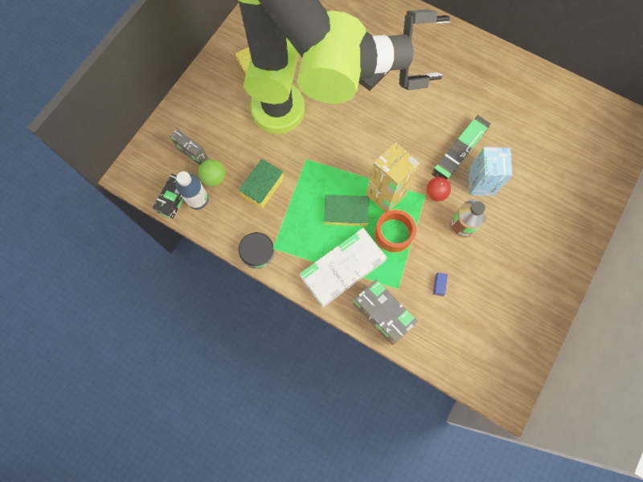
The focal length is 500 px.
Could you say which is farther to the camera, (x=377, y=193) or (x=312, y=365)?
(x=312, y=365)

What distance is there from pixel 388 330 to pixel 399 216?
0.286 m

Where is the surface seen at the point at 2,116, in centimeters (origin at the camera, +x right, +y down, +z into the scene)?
(-133.5, -51.9, 208.9)

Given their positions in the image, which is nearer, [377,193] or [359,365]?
[377,193]

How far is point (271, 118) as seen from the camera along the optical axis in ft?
4.234

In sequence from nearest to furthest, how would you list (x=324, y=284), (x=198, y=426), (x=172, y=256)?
(x=324, y=284), (x=198, y=426), (x=172, y=256)

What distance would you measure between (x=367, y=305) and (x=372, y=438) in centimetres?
82.5

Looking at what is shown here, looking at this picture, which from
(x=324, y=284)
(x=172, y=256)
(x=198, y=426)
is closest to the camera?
(x=324, y=284)

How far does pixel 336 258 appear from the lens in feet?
3.880

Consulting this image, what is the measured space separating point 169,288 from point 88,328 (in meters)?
0.322

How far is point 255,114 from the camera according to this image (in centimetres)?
129.4

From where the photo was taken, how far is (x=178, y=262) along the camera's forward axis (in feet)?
6.276

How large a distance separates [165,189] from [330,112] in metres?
0.475

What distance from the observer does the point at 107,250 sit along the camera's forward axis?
6.321ft

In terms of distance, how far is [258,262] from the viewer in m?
1.183

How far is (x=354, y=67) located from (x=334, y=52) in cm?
4.2

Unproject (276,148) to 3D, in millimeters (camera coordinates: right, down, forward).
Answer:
(-119, -242, 1305)

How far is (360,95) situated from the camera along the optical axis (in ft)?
4.424

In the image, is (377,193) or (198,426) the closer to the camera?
(377,193)

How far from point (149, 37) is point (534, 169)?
3.281ft

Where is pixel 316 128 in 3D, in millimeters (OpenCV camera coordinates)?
(-14, -296, 1321)

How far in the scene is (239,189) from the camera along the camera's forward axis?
1.230m

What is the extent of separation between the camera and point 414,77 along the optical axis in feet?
3.252
